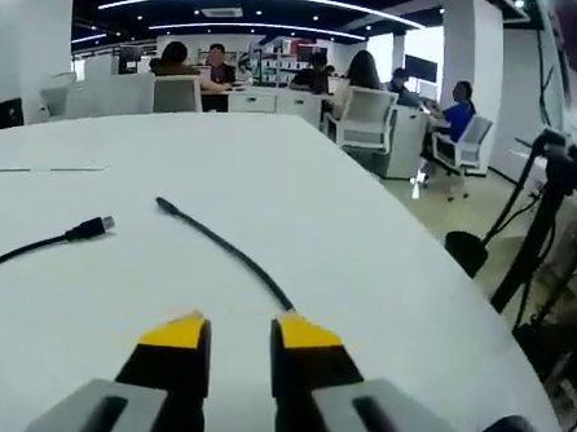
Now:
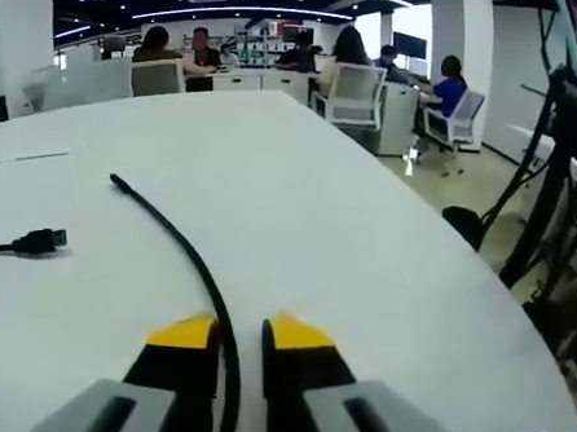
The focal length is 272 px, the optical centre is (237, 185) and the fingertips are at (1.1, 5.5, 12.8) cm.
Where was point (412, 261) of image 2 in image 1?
[415, 280]
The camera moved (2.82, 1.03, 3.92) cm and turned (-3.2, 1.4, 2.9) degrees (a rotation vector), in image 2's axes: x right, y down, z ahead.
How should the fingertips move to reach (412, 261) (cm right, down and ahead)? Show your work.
In image 1: (415, 280)
Lens distortion: too large to triangulate
Estimated depth: about 15.8 cm
Right of the camera: about 12.3 cm
Down from the camera: about 5.4 cm
From the fingertips = (right, down, depth) - fingertips = (12.3, 5.4, 15.8) - (1.1, 5.5, 12.8) = (11.2, -0.1, 3.0) cm
If I closed now, would that point be between the fingertips? no
